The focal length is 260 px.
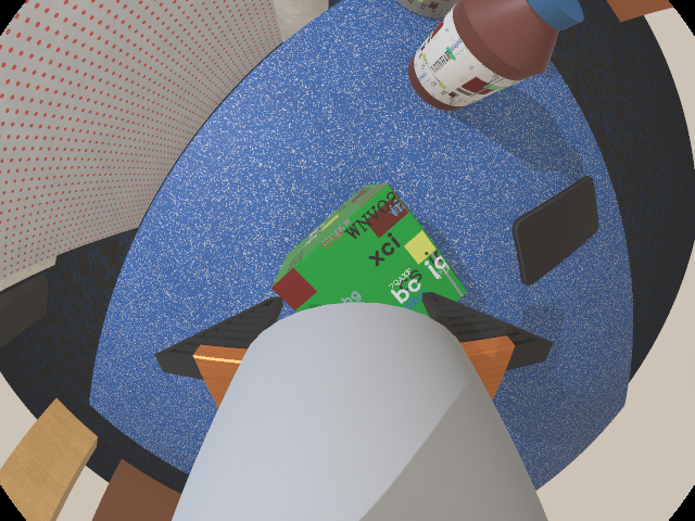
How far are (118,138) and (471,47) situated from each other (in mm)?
659

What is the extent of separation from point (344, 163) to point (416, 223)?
86mm

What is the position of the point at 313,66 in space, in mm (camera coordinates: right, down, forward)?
(-27, -151, 160)

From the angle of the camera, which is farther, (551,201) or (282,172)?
(551,201)

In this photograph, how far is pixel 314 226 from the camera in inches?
7.72

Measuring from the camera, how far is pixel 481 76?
0.353ft

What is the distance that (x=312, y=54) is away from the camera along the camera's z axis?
0.156 metres

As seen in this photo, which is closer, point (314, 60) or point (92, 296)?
point (314, 60)

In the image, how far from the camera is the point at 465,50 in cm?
9.6

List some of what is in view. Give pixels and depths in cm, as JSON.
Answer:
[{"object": "phone", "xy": [555, 229], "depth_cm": 21.1}, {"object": "bottle", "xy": [488, 48], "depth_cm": 8.3}, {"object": "box", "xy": [367, 258], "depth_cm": 13.3}]

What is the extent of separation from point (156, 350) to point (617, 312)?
72.2 cm

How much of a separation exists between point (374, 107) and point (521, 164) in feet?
0.497

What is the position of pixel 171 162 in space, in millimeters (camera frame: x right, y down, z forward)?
(-574, -320, 657)

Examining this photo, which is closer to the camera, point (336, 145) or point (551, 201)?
point (336, 145)

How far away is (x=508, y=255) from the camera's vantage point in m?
0.221

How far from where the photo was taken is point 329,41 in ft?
0.505

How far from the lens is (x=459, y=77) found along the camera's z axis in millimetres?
120

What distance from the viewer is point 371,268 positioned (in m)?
0.134
